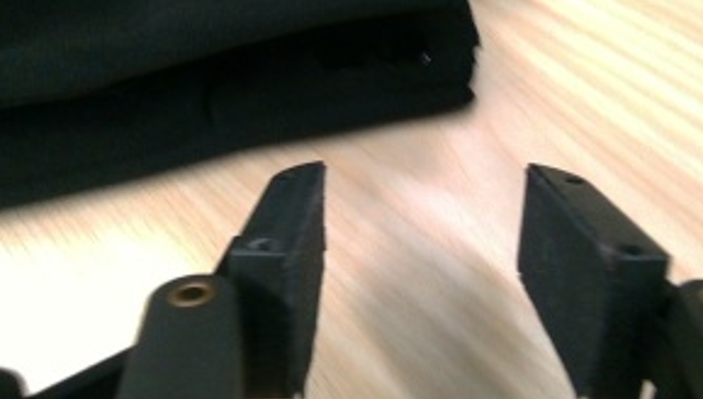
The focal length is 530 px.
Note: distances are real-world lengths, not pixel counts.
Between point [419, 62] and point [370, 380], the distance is 0.08 m.
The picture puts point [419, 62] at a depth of 0.14 m.
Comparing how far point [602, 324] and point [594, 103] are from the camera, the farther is point [594, 103].
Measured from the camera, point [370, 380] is 0.12 m away.
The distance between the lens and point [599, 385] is 0.07 m.
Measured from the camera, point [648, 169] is 0.13 m away.
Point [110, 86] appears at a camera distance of 0.14 m.
